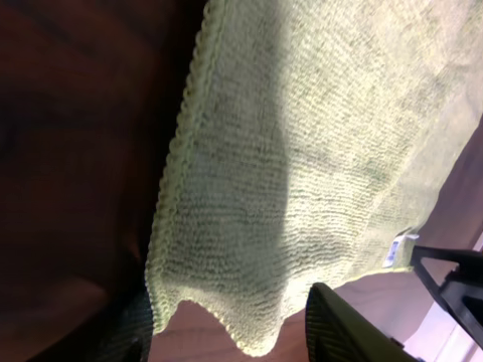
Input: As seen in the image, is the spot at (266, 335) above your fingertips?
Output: No.
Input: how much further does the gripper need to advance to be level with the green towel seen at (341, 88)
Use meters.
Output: Roughly 0.056 meters.
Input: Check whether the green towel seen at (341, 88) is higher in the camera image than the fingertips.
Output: Yes.
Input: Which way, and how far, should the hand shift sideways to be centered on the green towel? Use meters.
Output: 0.044 meters to the right.
